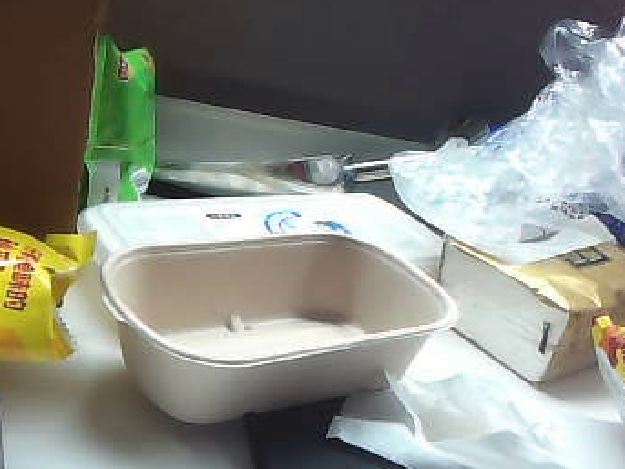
Q1. Work out whether the surface at (x=0, y=312) or the surface at (x=604, y=314) is the more distant one. Tell me briefly.
A1. The surface at (x=604, y=314) is deeper.

